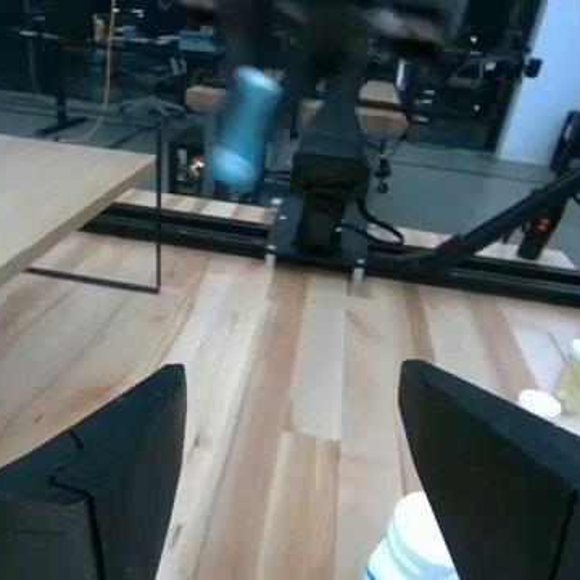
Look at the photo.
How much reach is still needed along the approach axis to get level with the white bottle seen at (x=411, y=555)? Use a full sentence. Along where the gripper points, the separation between its tips and the white bottle seen at (x=411, y=555) is 7.3 centimeters.
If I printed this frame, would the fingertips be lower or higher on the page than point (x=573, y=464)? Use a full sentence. In the frame, the fingertips appear higher than point (x=573, y=464).
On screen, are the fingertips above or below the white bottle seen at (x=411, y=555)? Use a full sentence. In the picture, the fingertips are above the white bottle seen at (x=411, y=555).
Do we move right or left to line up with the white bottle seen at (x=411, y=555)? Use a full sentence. The side of the gripper that the white bottle seen at (x=411, y=555) is on is the right.
